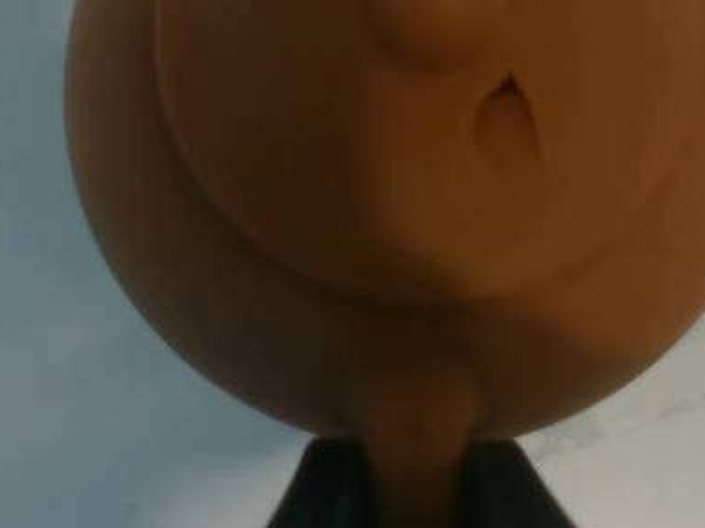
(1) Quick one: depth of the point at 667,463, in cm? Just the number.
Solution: 20.7
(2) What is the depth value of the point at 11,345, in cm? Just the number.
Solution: 20.8
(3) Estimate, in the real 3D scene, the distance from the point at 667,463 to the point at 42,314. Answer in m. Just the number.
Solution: 0.119
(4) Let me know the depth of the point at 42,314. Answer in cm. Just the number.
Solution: 20.7
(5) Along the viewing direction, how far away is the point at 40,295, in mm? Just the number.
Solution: 207
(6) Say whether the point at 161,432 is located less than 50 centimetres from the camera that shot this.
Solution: yes
